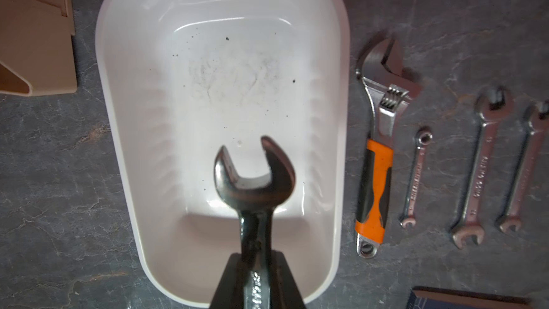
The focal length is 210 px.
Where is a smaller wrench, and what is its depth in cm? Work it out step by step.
Position in the image: (424, 137)
Edges: (406, 228), (425, 126)
Span in the image = √((425 - 406)² + (228 - 126)²) = 104 px
Physical span ≈ 10.3 cm
Depth = focal length × physical span / span in the image = 210 × 10.3 / 104 = 20.8 cm
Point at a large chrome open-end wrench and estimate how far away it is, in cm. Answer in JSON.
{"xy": [253, 196], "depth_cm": 8.4}
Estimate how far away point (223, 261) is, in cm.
22.2
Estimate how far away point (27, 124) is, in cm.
23.3
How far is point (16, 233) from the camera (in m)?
0.268
